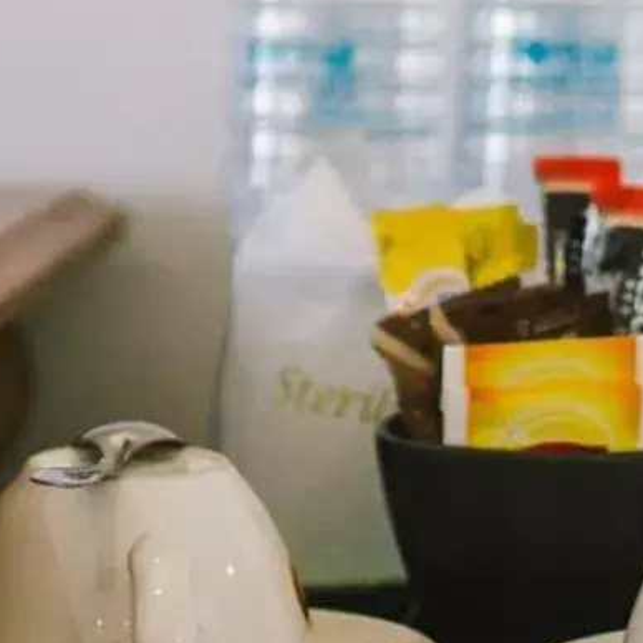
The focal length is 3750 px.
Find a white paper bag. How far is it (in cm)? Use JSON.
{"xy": [310, 380], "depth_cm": 100.9}
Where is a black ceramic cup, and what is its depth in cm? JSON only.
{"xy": [522, 542], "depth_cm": 93.0}
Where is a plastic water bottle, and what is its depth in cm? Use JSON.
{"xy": [345, 14], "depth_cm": 115.8}
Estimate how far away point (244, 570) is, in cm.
86.4
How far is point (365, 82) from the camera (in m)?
1.11
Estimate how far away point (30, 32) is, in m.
1.21
